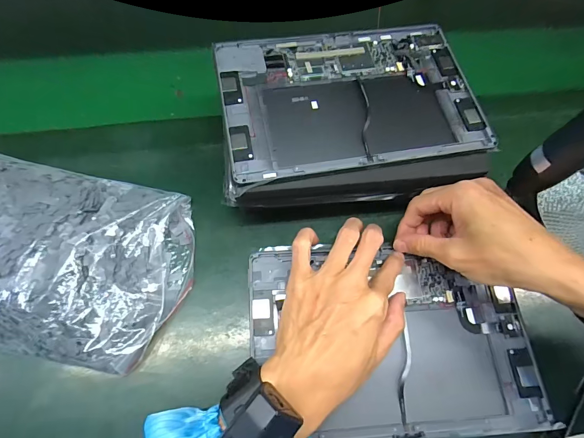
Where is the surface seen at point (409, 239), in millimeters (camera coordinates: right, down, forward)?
(112, 20, 319)

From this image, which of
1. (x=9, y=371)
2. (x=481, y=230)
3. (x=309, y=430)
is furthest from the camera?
(x=9, y=371)

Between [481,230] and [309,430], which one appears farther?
[481,230]

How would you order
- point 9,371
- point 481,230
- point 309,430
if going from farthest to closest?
point 9,371 → point 481,230 → point 309,430

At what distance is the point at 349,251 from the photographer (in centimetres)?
27.8

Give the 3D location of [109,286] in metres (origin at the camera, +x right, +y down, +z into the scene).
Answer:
(-0.174, 0.064, 0.321)

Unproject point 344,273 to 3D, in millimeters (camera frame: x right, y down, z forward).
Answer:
(42, 43, 268)

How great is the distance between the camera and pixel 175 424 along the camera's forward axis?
0.237 metres

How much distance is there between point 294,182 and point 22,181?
0.282 meters

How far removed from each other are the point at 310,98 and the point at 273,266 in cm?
17.1

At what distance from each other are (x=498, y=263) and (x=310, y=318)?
149 millimetres

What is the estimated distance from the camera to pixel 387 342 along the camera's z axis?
28.4cm

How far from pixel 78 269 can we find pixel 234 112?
0.677ft

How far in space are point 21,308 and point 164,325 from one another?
12.1 centimetres

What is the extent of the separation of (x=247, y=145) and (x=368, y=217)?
164 mm

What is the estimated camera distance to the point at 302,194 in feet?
1.037

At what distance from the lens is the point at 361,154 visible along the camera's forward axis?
0.315 meters

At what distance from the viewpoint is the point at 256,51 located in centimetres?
35.0

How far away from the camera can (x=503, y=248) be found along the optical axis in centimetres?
25.2

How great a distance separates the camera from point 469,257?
0.884 feet

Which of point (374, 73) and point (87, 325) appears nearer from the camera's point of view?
point (87, 325)

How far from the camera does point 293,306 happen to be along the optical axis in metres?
0.271

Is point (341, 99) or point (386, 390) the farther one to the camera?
point (341, 99)
